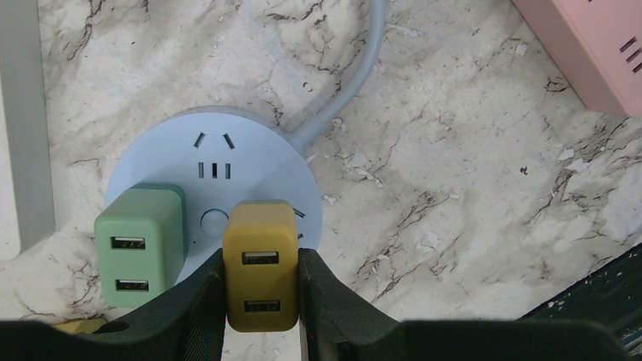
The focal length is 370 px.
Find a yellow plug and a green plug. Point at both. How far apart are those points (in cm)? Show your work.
Yellow plug: pixel (260, 236), depth: about 12.4 cm
Green plug: pixel (141, 239), depth: about 14.1 cm
Offset in the image plane: about 4.6 cm
Depth offset = 14.1 - 12.4 = 1.7 cm
Straight-line distance = sqrt(offset in the image plane^2 + depth offset^2) = sqrt(4.6^2 + 1.7^2) = 4.9 cm
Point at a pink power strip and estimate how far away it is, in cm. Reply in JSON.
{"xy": [588, 30], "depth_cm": 16.4}
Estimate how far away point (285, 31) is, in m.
0.18
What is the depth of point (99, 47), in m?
0.18
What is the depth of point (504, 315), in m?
0.25
